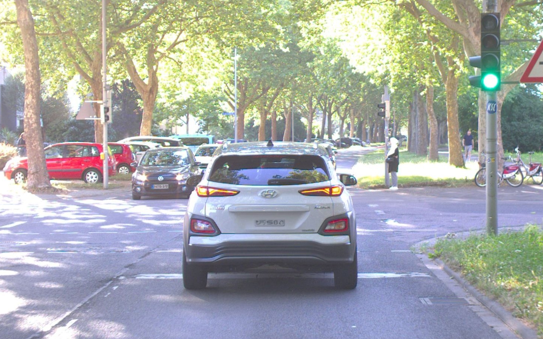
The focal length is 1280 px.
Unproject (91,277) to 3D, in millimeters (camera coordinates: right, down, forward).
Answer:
(-2097, 1248, 14930)

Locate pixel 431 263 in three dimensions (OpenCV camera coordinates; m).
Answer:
(2.05, 1.19, 16.34)

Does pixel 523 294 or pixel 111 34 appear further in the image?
pixel 111 34

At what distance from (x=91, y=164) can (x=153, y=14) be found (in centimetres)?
1219

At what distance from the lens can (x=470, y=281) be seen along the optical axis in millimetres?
13895

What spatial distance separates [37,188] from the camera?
40.5m

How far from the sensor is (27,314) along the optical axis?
11511 mm

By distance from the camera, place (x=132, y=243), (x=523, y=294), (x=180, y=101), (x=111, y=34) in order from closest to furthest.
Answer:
(x=523, y=294) → (x=132, y=243) → (x=111, y=34) → (x=180, y=101)

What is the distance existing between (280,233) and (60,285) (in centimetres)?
307

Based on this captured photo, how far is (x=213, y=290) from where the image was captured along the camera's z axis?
1310 cm

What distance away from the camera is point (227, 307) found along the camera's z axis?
40.0 ft

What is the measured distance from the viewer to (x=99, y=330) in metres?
10.5

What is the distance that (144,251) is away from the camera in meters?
18.4

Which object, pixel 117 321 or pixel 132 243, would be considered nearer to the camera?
pixel 117 321

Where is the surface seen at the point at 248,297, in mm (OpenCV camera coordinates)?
(-229, 1273, 12824)

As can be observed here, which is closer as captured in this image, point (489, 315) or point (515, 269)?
point (489, 315)

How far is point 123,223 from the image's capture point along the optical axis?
24.8 meters

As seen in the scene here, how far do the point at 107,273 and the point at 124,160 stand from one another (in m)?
30.8

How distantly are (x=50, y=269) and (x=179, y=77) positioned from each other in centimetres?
5306

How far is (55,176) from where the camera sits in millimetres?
40923

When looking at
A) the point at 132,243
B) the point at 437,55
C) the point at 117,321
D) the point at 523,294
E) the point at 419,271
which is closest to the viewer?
the point at 117,321

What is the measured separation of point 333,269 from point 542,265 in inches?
101

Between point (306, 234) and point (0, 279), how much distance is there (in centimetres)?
416
